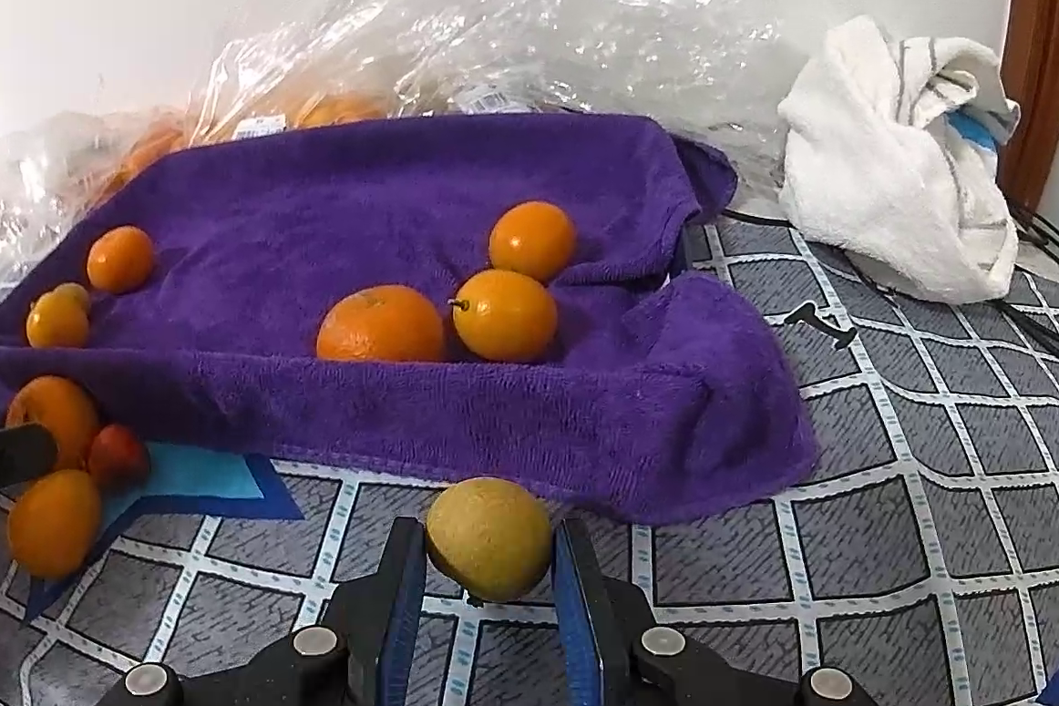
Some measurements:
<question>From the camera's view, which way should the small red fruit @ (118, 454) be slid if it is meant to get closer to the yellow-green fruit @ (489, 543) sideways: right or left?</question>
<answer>right</answer>
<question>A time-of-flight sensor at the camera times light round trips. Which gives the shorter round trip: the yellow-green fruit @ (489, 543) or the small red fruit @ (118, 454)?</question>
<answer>the yellow-green fruit</answer>
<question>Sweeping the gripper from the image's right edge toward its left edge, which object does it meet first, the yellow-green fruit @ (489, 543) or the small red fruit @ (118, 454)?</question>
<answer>the yellow-green fruit</answer>
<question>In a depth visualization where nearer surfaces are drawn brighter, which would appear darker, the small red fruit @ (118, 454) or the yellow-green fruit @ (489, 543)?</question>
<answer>the small red fruit</answer>
